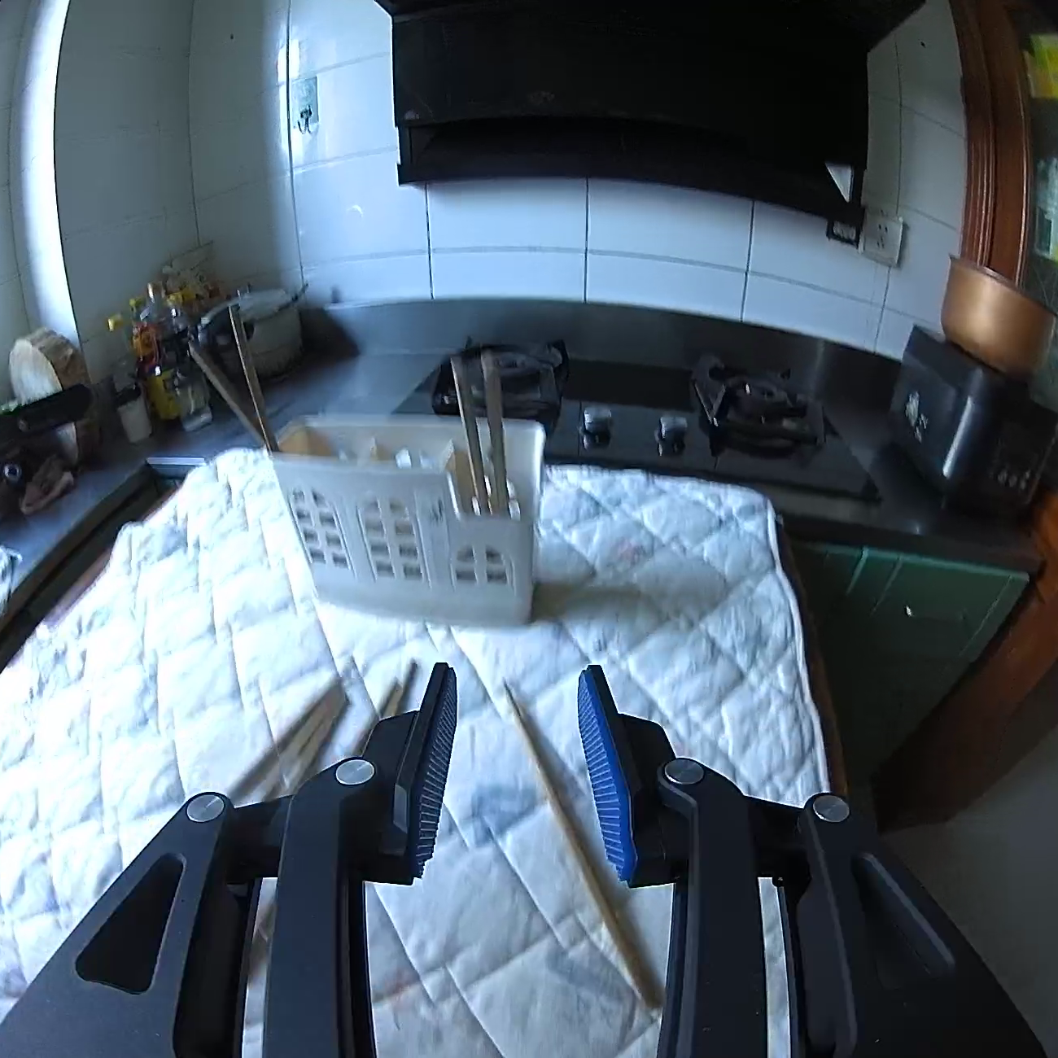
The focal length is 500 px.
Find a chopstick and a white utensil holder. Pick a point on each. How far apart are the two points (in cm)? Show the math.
Chopstick: pixel (637, 971), depth ≈ 18.8 cm
White utensil holder: pixel (393, 538), depth ≈ 34.2 cm
Difference in the image plane ≈ 27.3 cm
Depth difference = 34.2 - 18.8 = 15.4 cm
Total distance = √(difference in the image plane² + depth difference²) = √(27.3² + 15.4²) = 31.3 cm
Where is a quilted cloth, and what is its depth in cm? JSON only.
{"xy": [177, 681], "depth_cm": 33.5}
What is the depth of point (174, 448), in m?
0.73
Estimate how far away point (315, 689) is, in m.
0.34
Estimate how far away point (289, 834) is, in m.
0.06
